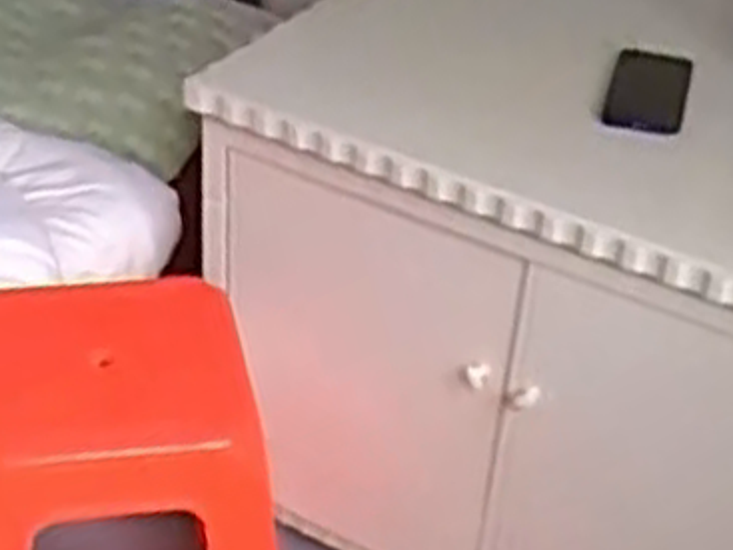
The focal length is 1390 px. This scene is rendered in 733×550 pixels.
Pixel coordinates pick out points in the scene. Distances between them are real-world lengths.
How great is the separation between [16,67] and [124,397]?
0.900m

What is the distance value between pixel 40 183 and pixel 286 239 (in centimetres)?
36.6

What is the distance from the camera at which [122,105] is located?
178.7 cm

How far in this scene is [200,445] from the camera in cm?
125.4

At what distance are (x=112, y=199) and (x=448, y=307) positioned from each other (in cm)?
51.3

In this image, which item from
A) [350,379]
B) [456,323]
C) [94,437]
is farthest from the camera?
[350,379]

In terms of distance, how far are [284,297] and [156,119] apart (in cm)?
38.7

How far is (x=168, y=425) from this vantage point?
49.23 inches

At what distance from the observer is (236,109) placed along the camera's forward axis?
1429 mm

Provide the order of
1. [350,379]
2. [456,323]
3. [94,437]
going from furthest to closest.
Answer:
[350,379] → [456,323] → [94,437]

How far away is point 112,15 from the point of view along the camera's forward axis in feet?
6.717

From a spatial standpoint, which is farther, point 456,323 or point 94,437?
point 456,323

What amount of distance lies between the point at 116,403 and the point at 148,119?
2.088 ft

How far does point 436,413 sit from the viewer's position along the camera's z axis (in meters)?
1.486

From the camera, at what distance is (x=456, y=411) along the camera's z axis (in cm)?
146.7

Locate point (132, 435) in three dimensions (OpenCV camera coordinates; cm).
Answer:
(-21.1, 14.3, 123.8)

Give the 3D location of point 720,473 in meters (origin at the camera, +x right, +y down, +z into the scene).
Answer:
(0.334, 0.187, 1.319)

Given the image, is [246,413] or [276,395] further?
[276,395]

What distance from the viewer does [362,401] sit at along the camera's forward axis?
61.82 inches

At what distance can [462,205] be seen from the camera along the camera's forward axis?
1.298 m

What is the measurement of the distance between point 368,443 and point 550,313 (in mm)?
369

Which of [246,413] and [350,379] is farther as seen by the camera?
[350,379]

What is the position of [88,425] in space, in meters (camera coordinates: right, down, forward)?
(-0.250, 0.134, 1.236)
